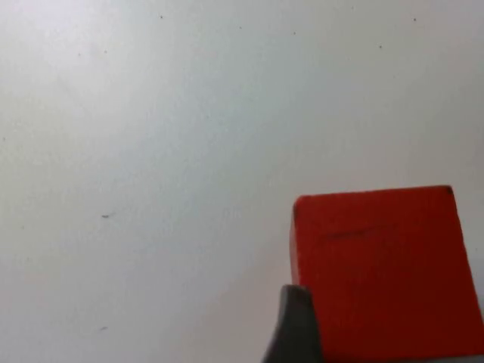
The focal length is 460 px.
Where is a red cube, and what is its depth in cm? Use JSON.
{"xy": [378, 265], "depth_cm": 12.8}
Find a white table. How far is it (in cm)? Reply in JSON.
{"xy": [151, 151], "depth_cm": 20.9}
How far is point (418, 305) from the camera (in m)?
0.12
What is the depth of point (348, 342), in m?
0.12
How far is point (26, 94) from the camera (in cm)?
22.4
